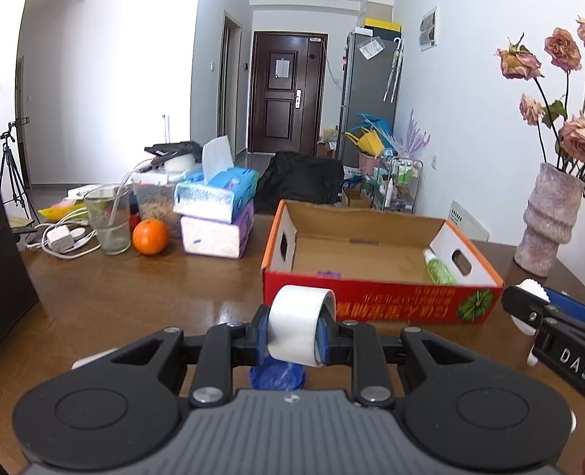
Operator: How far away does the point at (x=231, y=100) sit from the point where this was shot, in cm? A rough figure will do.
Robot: 363 centimetres
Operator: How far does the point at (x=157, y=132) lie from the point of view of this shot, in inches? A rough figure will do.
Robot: 98 inches
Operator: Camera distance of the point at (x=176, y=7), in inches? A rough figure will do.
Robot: 75 inches
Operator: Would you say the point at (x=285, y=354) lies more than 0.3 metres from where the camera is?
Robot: no
